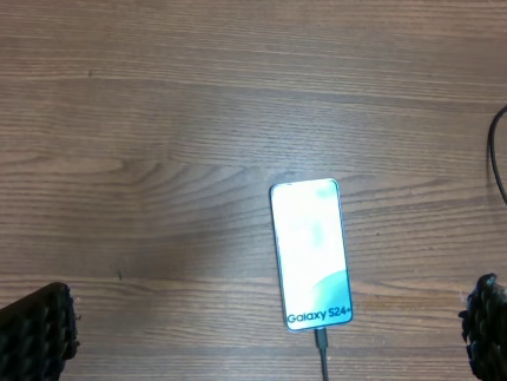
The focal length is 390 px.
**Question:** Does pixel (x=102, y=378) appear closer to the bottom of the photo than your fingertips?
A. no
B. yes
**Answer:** B. yes

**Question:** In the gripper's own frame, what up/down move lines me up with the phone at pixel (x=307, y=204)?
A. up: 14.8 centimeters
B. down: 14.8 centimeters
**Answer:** B. down: 14.8 centimeters

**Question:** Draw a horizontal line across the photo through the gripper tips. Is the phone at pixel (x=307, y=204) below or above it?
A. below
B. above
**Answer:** B. above

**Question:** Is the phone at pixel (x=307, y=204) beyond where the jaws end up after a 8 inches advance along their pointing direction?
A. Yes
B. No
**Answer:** A. Yes

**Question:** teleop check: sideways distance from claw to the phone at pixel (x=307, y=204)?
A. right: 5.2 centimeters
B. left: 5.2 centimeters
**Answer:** A. right: 5.2 centimeters

